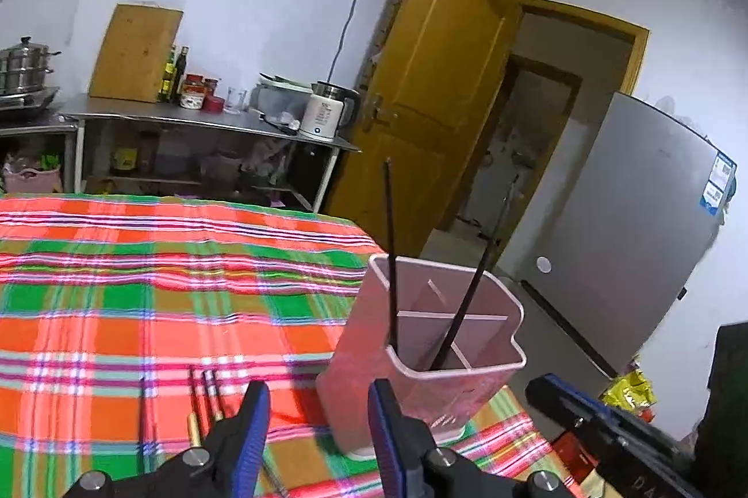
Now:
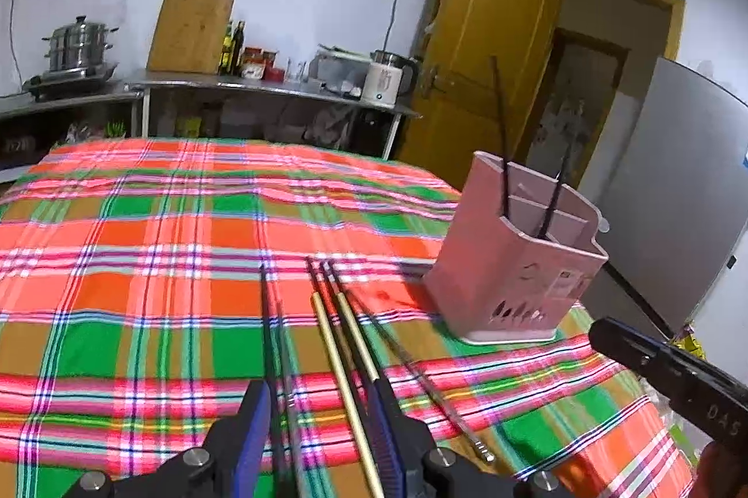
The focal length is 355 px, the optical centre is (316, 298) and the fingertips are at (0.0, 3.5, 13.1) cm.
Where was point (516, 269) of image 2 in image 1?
[406, 398]
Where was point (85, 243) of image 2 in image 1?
out of view
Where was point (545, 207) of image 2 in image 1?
[451, 315]
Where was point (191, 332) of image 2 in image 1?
[73, 459]
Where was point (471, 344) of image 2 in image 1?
[359, 460]
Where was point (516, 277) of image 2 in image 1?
[404, 405]
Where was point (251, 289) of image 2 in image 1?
[130, 408]
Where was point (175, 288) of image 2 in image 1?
[59, 408]
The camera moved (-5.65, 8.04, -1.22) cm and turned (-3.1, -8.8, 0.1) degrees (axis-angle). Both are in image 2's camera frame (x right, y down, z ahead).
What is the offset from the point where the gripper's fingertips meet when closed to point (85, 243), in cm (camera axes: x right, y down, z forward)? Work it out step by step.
Same point in image 1: out of view, so can't triangulate
Estimated depth ≈ 26.8 cm
Right of the camera ≈ -20.8 cm
Down from the camera ≈ -4.9 cm
From the fingertips = (right, down, depth) - fingertips = (-20.8, -4.9, 26.8) - (0.0, 3.5, 13.1) = (-20.8, -8.4, 13.7) cm
Between the fingers? no
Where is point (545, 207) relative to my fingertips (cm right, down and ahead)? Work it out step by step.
Same point in image 1: (451, 315)
Lens distortion: too large to triangulate
Estimated depth ≈ 25.8 cm
Right of the camera ≈ 20.2 cm
Down from the camera ≈ -8.1 cm
From the fingertips = (right, down, depth) - fingertips = (20.2, -8.1, 25.8) - (0.0, 3.5, 13.1) = (20.2, -11.6, 12.7) cm
Between the fingers? no
